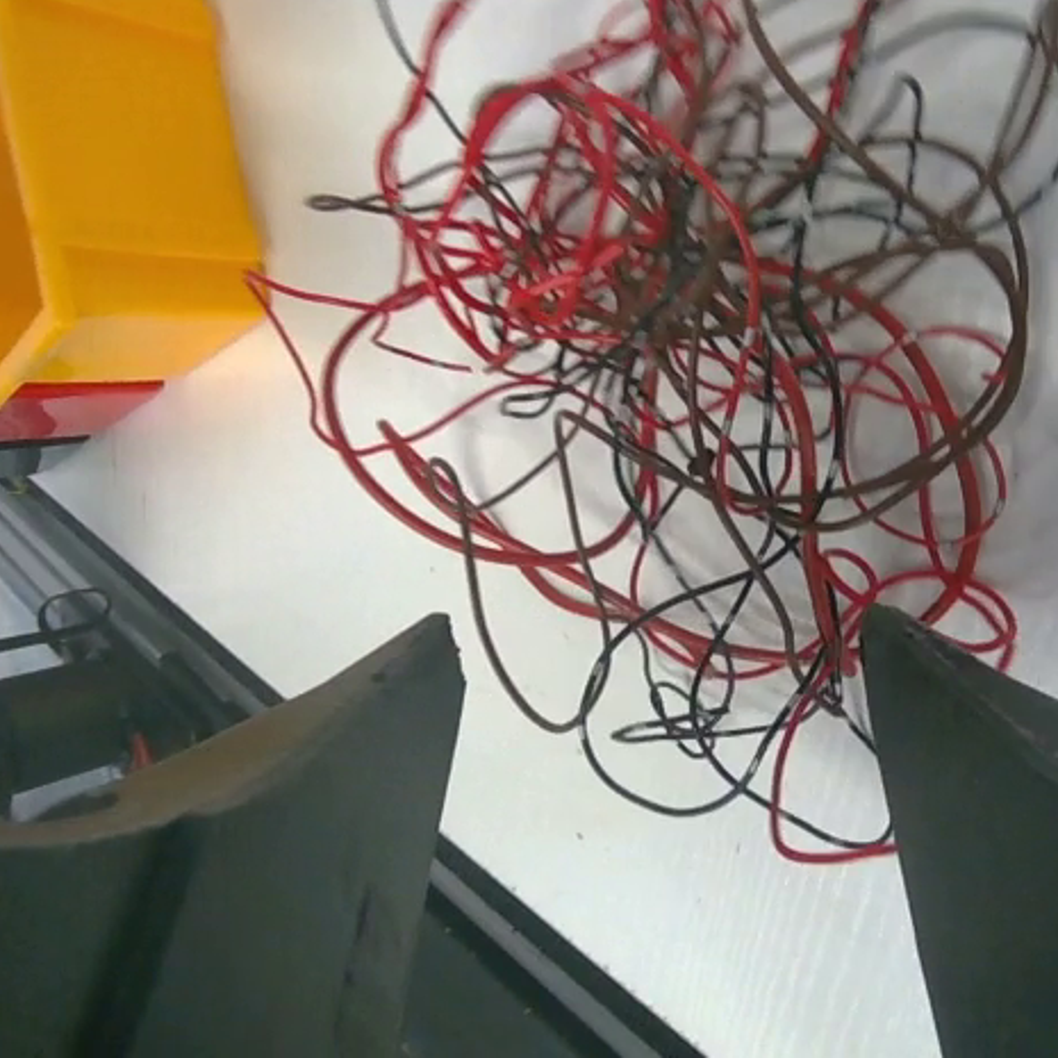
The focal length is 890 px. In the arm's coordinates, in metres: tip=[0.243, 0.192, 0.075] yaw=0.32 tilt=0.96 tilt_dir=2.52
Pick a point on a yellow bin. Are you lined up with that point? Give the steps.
Yellow bin: pixel (92, 199)
Spot straight below the gripper: (878, 553)
Offset right in the image ≈ -0.284 m
Offset up in the image ≈ 0.108 m
Image right, in the arm's axes = (cos(yaw), sin(yaw)) = (cos(0.32), sin(0.32)) = (0.949, 0.315)
Image up, in the arm's axes = (-sin(yaw), cos(yaw)) = (-0.315, 0.949)
Move = offset right × image right + offset up × image up = -0.284 × (0.949, 0.315) + 0.108 × (-0.315, 0.949) = (-0.304, 0.013) m
New position = tip + move = (0.243, 0.192) + (-0.304, 0.013) = (-0.061, 0.205) m
Length of the move = √((-0.304)² + 0.013²) = 0.304 m
Lined up (within 0.02 m)? 0.304 ≥ 0.02, so no
